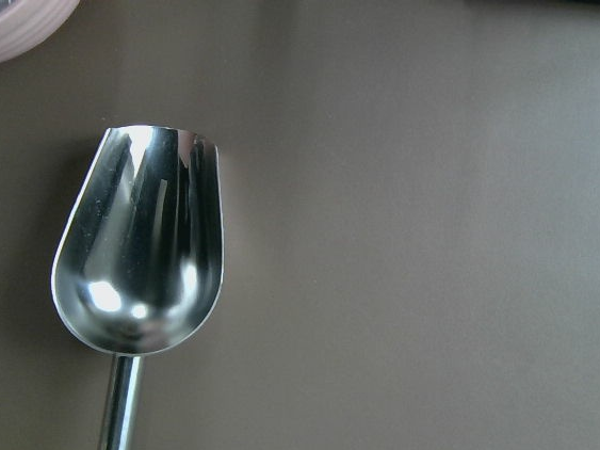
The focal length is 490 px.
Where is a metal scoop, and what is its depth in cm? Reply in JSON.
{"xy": [138, 271], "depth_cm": 30.7}
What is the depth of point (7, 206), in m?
0.319
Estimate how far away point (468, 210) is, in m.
0.348
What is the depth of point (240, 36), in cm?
33.1
